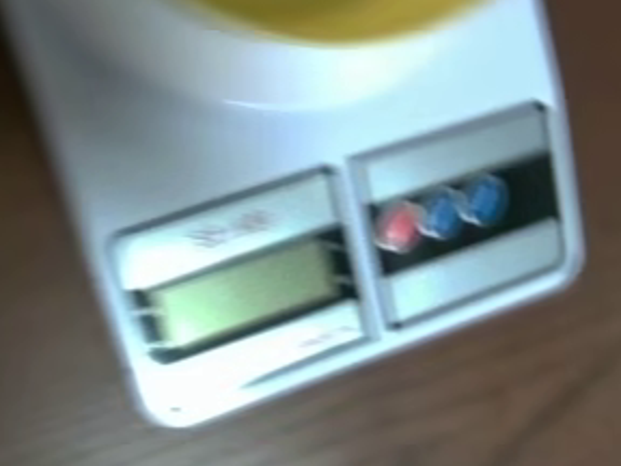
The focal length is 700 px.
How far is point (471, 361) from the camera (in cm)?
24.1
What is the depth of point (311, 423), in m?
0.23
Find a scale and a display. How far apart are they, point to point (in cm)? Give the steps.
Scale: pixel (328, 203), depth ≈ 20.5 cm
Display: pixel (266, 288), depth ≈ 20.5 cm
Gap across the image ≈ 3.1 cm
Depth gap = 20.5 - 20.5 = 0.0 cm
Distance = √(gap across the image² + depth gap²) = √(3.1² + 0.0²) = 3.1 cm
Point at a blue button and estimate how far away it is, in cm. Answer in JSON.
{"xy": [486, 193], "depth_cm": 21.7}
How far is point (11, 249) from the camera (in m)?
0.20
